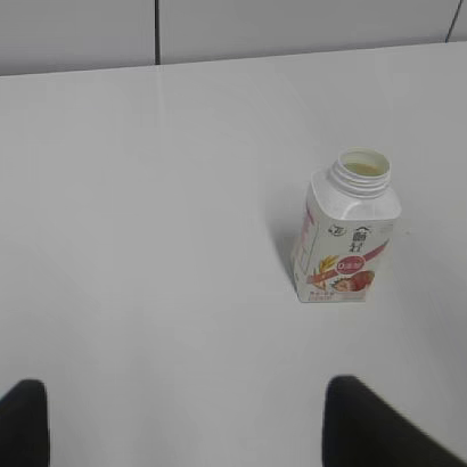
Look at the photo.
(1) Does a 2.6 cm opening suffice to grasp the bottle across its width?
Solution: no
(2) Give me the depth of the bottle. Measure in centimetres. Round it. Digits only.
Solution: 37
